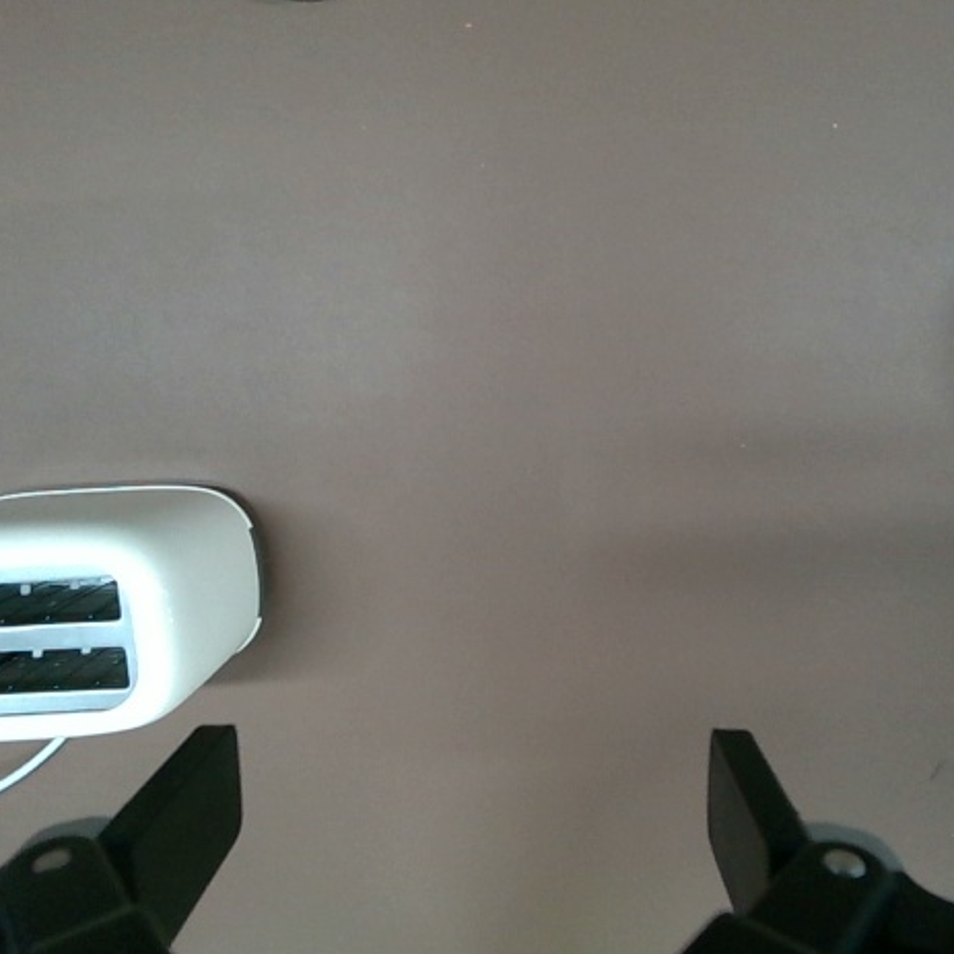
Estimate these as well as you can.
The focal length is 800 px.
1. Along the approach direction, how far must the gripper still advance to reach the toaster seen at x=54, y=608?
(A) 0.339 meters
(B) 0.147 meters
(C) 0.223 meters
(A) 0.339 meters
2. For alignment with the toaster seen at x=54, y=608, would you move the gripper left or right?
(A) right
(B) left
(B) left
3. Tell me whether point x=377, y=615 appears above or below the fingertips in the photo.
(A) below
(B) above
(B) above
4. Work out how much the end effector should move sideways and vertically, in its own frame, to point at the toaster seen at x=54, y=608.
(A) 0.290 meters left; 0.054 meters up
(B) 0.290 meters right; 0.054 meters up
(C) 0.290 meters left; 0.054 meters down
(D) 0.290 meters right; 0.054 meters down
(C) 0.290 meters left; 0.054 meters down
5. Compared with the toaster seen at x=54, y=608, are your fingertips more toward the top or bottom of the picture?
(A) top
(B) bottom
(B) bottom
